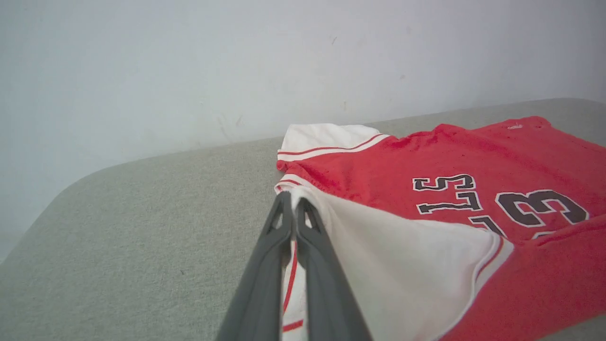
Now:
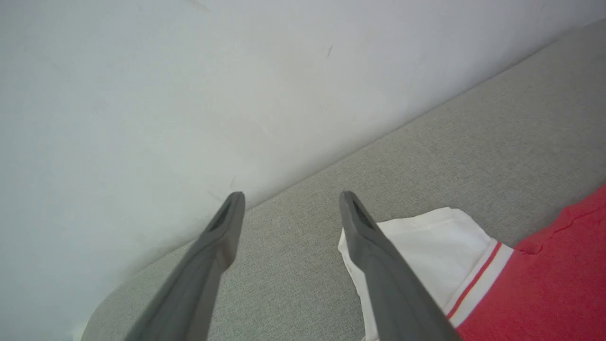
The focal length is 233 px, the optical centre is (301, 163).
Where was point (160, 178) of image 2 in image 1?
[189, 85]
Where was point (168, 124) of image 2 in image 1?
[212, 41]
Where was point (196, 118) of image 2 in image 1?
[231, 44]
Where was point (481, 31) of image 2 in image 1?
[440, 50]
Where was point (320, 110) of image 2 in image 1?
[316, 73]
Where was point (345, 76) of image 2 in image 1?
[336, 51]
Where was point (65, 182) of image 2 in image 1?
[128, 59]
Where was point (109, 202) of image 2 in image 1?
[147, 91]
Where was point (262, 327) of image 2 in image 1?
[230, 178]
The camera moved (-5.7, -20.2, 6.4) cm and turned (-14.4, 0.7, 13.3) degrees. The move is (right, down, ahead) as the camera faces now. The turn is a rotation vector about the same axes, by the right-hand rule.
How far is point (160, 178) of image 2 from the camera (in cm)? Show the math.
Same point in image 1: (189, 85)
Lens distortion: small
With the camera's turn undone = (189, 85) rotated by (14.4, -0.7, -13.3) degrees = (149, 46)
Shift in y = 46 - 178 = -132 px
Pixels from centre = 46 - 163 = -117 px
Depth = (focal length * move down - pixels from centre * move ahead) / shift = (233 * (-20.2) - (-117) * 6.4) / (-132) = (-4706.6 - (-748.8)) / (-132) = -3957.8 / (-132) = 30.0 cm
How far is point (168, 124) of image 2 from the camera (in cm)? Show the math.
Same point in image 1: (212, 41)
Lens distortion: small
With the camera's turn undone = (212, 41) rotated by (14.4, -0.7, -13.3) degrees = (155, -16)
Shift in y = -16 - 124 = -140 px
Pixels from centre = -16 - 163 = -179 px
Depth = (focal length * move down - pixels from centre * move ahead) / shift = (233 * (-20.2) - (-179) * 6.4) / (-140) = (-4706.6 - (-1145.6)) / (-140) = -3561 / (-140) = 25.4 cm
